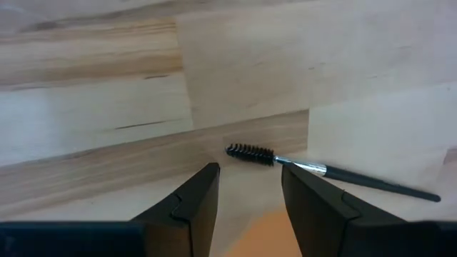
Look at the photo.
distance from fingertips to the black paintbrush at (248, 153) (cm): 1.1
